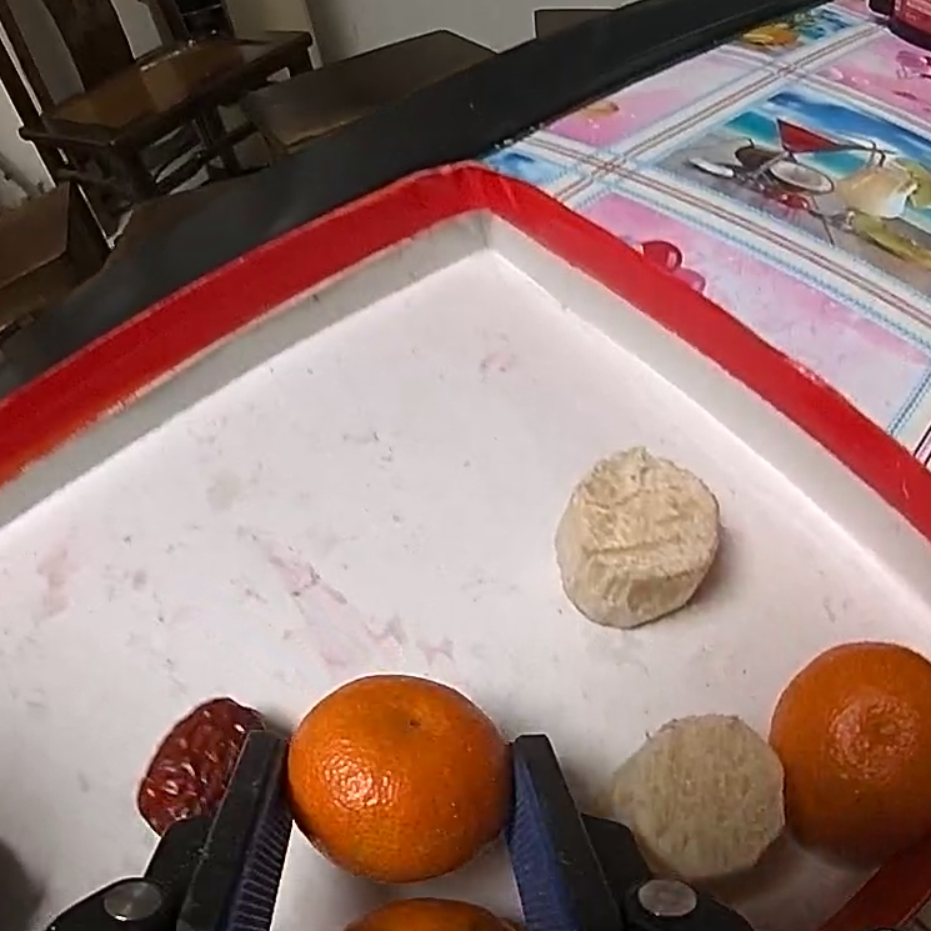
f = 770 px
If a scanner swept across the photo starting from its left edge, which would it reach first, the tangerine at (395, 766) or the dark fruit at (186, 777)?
the dark fruit
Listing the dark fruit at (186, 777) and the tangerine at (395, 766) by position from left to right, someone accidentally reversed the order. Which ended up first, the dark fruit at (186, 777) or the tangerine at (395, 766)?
the tangerine
